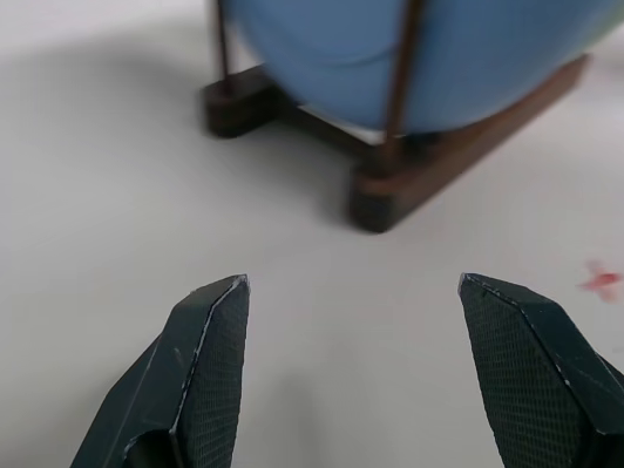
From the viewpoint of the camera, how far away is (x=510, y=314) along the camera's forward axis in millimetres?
79

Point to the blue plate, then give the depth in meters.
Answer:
(336,26), 0.167 meters

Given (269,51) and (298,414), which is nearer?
(298,414)

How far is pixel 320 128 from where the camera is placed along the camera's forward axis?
22.1cm

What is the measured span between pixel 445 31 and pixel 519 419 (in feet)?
0.371

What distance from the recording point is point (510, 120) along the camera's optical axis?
0.231 metres

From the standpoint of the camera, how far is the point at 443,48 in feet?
0.474

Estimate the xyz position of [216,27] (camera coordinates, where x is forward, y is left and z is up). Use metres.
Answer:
(0.206, 0.042, 0.091)

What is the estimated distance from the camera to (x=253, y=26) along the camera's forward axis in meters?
0.198

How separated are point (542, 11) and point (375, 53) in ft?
0.173

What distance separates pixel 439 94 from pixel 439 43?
1.8cm

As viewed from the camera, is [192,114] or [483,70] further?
[192,114]

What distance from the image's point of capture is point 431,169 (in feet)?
0.617

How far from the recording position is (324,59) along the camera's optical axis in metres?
0.180

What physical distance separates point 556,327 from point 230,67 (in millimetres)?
190

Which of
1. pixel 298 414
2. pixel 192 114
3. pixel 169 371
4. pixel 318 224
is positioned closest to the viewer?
pixel 169 371

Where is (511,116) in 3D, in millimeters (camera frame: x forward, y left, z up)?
(231, -99, 58)

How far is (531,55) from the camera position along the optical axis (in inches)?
5.54
